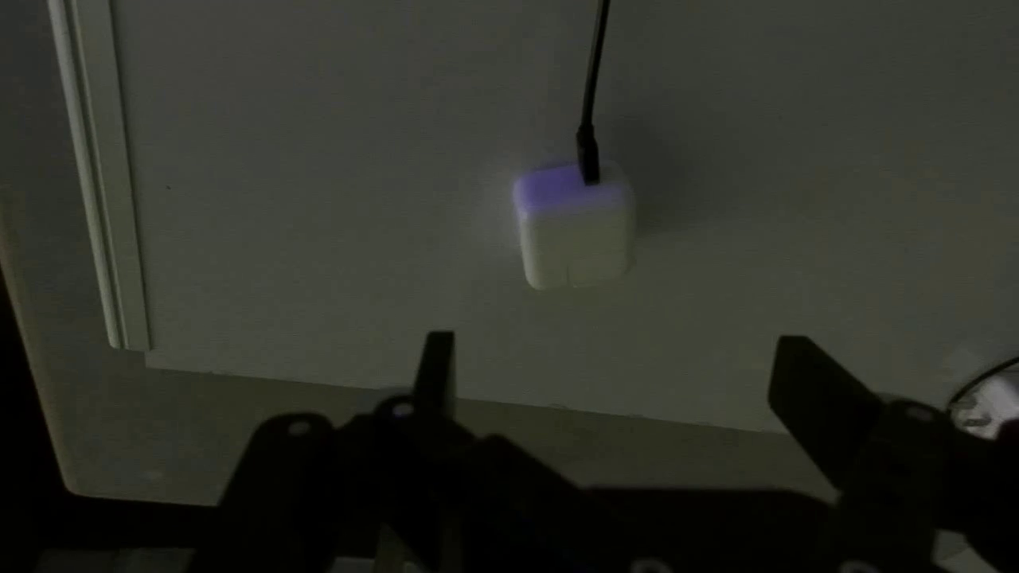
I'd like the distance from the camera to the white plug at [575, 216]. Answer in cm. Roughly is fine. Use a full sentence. From the lens, the white plug at [575, 216] is about 23 cm away.
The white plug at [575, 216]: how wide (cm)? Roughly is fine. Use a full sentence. The real width of the white plug at [575, 216] is roughly 5 cm.
